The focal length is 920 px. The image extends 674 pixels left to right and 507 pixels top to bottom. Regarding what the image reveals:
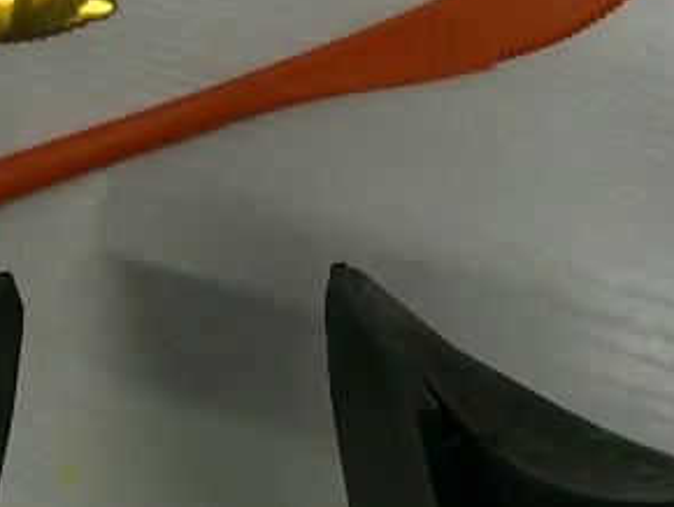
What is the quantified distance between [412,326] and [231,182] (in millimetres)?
55

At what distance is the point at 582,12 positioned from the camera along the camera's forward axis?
5.83 inches

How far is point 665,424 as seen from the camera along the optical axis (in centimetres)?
16.7

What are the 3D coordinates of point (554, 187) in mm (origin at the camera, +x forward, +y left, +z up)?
(157, -35, 11)

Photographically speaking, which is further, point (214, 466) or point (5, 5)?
point (214, 466)

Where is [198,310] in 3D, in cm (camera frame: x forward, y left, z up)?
(16.8, 2.5, -1.0)

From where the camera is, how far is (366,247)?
162 millimetres

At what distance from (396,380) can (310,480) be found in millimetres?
83

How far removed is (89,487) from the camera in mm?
181

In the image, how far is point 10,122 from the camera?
6.32 inches

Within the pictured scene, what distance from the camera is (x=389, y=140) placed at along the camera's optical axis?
0.156 metres

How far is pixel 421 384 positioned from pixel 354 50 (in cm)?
7.2

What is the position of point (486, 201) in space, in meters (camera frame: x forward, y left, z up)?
(0.158, -0.025, 0.009)

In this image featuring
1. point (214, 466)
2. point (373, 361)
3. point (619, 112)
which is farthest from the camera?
point (214, 466)

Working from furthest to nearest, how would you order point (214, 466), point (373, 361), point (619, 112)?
point (214, 466) → point (619, 112) → point (373, 361)

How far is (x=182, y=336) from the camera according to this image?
0.170 m

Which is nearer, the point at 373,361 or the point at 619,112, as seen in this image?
the point at 373,361

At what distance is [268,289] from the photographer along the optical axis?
0.166 meters

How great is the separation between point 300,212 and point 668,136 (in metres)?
0.060

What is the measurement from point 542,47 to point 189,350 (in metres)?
0.081

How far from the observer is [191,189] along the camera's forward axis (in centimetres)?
16.2

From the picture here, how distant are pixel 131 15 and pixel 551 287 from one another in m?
0.085

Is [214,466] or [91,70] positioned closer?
[91,70]
